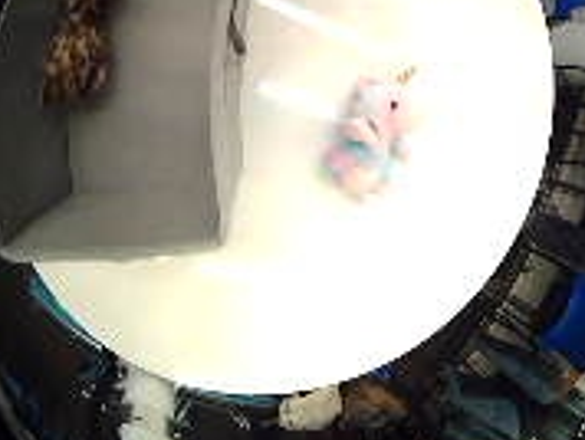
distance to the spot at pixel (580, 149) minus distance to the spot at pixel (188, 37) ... 107 cm
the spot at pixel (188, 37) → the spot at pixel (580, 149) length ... 325 cm
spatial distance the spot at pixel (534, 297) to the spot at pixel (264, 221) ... 282 cm
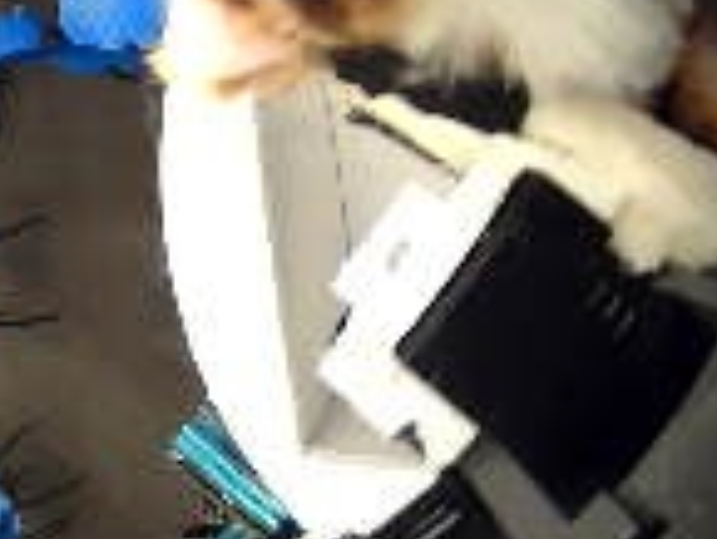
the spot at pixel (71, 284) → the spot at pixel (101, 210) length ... 44 cm
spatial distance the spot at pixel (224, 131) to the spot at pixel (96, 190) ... 148 cm
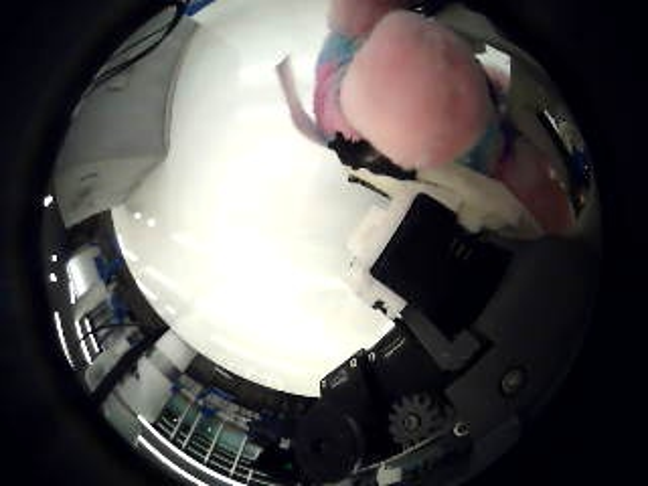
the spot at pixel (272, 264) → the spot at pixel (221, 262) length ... 6 cm
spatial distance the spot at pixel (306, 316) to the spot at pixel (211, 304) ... 13 cm
